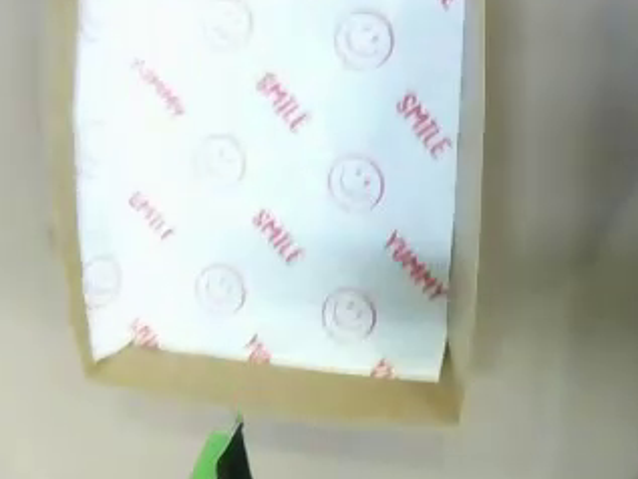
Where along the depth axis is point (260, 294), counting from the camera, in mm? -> 243
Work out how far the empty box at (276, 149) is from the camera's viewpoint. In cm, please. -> 22.7
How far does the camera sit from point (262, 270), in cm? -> 24.1
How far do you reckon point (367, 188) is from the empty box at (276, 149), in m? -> 0.031
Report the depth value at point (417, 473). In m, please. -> 0.251
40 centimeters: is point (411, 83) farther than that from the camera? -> no
